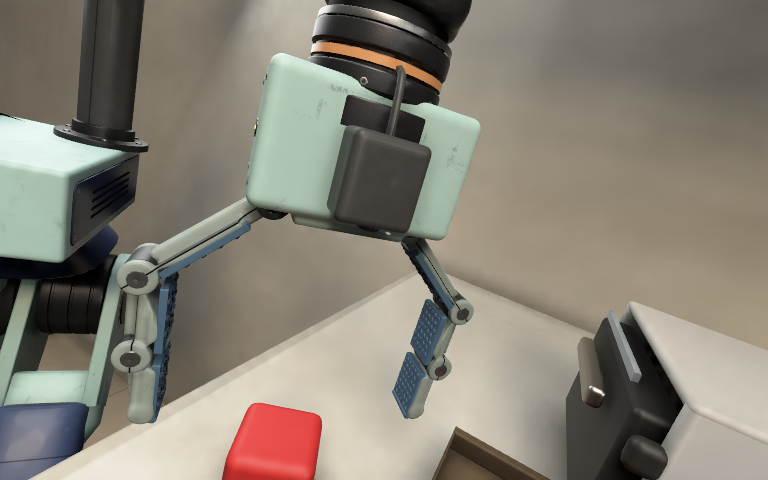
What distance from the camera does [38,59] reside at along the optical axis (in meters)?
1.314

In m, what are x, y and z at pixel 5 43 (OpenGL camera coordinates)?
(-1.402, 0.728, -1.394)

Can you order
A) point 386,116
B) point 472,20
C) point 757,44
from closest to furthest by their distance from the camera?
point 386,116 → point 757,44 → point 472,20

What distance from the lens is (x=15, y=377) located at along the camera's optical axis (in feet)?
1.383

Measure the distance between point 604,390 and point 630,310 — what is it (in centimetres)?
13.1

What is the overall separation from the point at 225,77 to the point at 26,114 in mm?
1011

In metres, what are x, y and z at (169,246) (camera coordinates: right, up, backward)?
(-0.096, -0.003, -0.168)

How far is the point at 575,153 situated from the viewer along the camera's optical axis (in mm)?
649

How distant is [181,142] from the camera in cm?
105.9

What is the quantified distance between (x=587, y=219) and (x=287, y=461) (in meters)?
0.623

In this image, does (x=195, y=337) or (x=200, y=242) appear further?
(x=195, y=337)

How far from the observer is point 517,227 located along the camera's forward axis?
70.3cm

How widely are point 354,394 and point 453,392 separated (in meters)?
0.108

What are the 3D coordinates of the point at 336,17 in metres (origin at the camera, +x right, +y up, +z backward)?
(-0.019, 0.087, -0.148)

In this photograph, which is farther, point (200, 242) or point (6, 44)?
point (6, 44)

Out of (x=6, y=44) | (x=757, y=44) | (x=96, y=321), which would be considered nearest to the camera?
(x=96, y=321)

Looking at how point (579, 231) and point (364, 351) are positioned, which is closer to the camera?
point (364, 351)

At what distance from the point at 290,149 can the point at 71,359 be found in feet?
5.332

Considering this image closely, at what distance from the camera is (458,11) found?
0.149 m

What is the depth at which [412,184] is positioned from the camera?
146 millimetres

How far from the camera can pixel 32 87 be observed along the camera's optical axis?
135.1cm

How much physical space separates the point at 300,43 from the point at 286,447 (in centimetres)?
86.5

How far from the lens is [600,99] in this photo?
624mm
